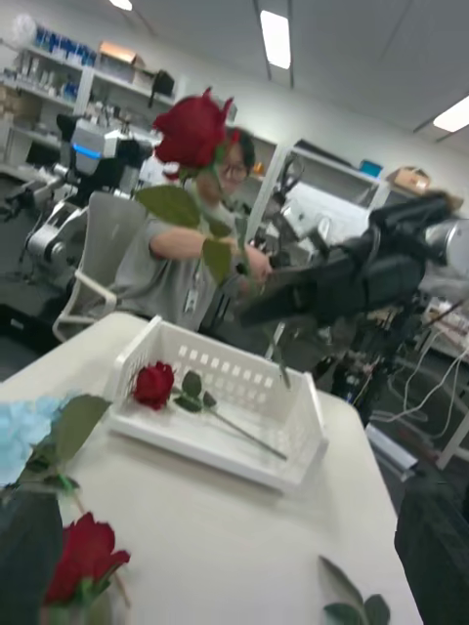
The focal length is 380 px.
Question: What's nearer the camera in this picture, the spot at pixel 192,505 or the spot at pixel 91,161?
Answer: the spot at pixel 192,505

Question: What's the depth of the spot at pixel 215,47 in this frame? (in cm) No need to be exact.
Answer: ~461cm

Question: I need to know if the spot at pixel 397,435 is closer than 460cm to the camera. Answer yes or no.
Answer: yes

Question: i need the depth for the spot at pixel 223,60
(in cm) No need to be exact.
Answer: ~487cm

